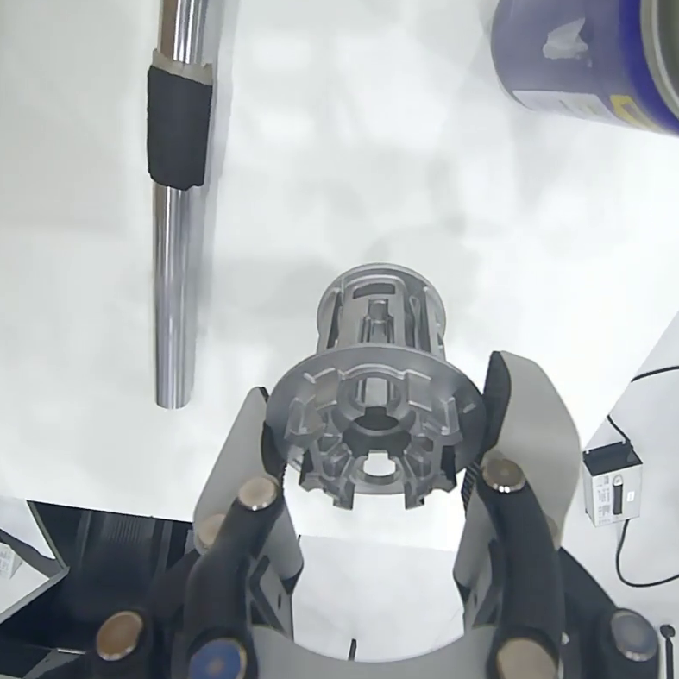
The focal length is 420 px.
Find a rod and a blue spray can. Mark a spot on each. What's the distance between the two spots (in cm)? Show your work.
Rod: pixel (174, 171), depth ≈ 13.5 cm
Blue spray can: pixel (630, 25), depth ≈ 6.0 cm
Difference across the image ≈ 11.2 cm
Depth difference = 13.5 - 6.0 = 7.5 cm
Distance = √(difference across the image² + depth difference²) = √(11.2² + 7.5²) = 13.5 cm
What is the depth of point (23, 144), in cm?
14.0
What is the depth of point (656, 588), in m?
1.438
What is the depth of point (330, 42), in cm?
12.9
